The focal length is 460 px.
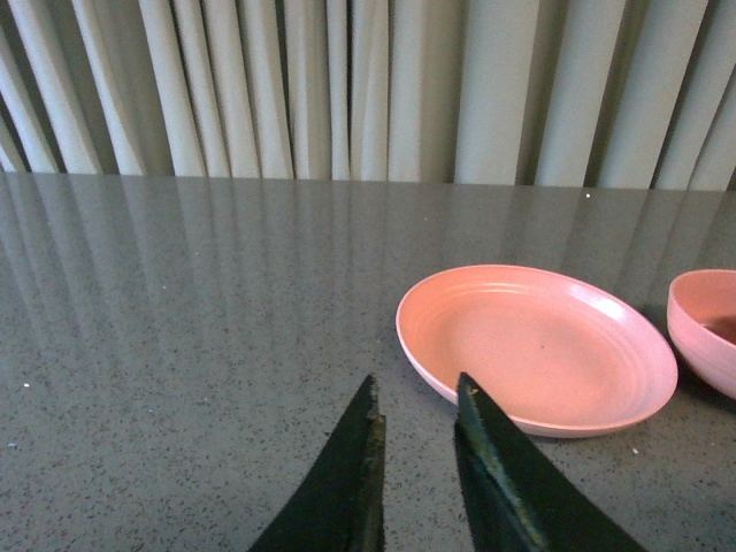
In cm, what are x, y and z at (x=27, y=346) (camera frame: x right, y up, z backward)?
(-26.4, -4.9, -35.2)

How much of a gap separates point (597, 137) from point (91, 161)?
805 mm

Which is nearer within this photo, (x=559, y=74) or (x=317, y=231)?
(x=317, y=231)

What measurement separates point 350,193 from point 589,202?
13.81 inches

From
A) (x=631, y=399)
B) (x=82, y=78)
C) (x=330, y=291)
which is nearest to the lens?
(x=631, y=399)

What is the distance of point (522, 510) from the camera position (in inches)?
2.47

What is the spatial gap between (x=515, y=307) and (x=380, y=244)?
182 mm

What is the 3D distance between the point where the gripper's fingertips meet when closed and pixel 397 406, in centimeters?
21.0

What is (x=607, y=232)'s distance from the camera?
0.572 meters

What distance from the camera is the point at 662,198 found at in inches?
27.27

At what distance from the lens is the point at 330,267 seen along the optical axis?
476 millimetres

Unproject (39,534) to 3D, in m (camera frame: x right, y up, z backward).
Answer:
(-0.162, -0.124, -0.225)

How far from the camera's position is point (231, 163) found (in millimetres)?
727

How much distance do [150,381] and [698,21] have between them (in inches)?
29.97

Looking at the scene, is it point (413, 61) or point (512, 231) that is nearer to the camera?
point (512, 231)

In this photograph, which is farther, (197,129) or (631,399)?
(197,129)

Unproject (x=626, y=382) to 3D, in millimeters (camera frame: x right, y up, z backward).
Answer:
(182, -70, -320)

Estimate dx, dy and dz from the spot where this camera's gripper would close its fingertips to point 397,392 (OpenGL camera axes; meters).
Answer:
(0.011, -0.054, -0.213)

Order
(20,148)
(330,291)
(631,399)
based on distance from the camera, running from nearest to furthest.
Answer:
(631,399), (330,291), (20,148)

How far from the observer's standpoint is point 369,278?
455 millimetres

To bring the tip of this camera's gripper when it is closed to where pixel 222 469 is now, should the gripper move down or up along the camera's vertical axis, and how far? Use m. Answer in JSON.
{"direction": "down", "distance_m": 0.084}

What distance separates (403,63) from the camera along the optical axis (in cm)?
63.1

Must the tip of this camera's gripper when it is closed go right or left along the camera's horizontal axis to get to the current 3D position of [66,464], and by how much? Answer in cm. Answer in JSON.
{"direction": "left", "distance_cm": 18.1}

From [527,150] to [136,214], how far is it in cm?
58.1

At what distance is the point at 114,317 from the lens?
38.8 cm

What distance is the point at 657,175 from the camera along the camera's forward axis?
2.385 feet

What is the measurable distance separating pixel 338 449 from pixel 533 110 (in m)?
0.727
